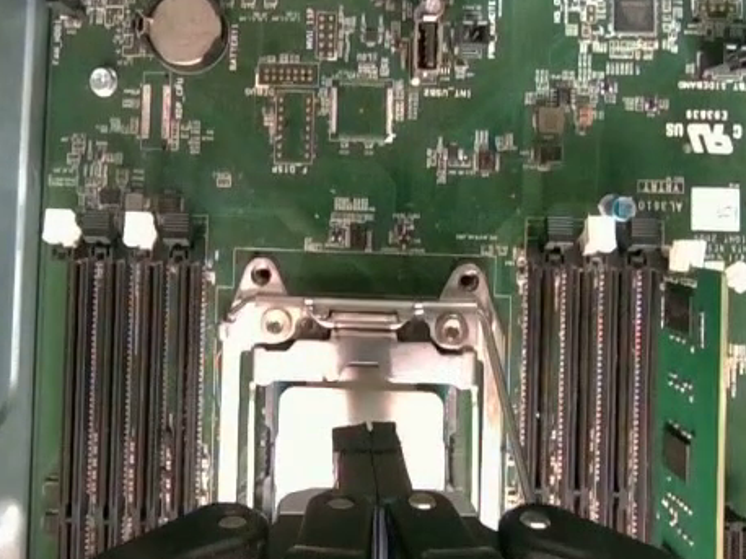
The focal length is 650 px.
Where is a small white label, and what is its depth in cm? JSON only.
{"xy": [714, 204], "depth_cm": 17.3}
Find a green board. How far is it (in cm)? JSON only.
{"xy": [326, 155], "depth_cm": 17.8}
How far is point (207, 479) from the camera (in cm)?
17.5
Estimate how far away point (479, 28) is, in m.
0.169
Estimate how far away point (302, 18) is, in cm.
17.9
